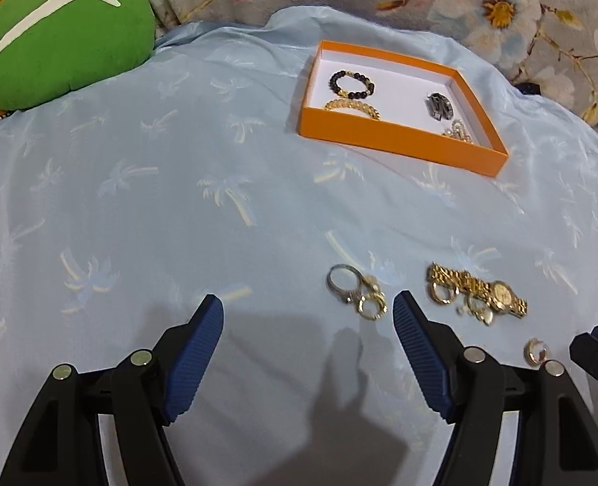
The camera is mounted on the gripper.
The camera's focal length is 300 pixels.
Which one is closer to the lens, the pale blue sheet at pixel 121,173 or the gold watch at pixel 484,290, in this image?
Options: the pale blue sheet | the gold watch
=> the gold watch
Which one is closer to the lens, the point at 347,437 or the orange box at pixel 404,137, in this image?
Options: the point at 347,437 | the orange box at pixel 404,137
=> the point at 347,437
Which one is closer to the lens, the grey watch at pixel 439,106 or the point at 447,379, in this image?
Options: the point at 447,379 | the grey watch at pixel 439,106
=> the point at 447,379
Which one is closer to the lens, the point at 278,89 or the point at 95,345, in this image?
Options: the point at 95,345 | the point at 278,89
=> the point at 95,345
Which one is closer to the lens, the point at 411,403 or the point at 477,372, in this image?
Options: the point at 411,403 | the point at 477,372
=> the point at 477,372
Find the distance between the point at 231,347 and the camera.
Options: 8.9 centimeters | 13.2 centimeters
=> 13.2 centimeters
